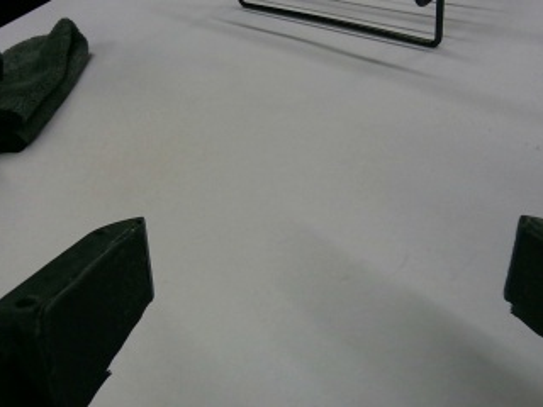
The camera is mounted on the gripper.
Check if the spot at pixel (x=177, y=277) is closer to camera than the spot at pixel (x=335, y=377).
No
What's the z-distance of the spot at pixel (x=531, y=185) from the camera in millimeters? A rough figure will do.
147
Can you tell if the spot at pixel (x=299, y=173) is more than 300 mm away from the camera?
No
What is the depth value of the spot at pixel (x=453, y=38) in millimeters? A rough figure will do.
223
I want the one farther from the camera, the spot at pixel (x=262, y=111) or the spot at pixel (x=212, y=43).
spot at pixel (x=212, y=43)
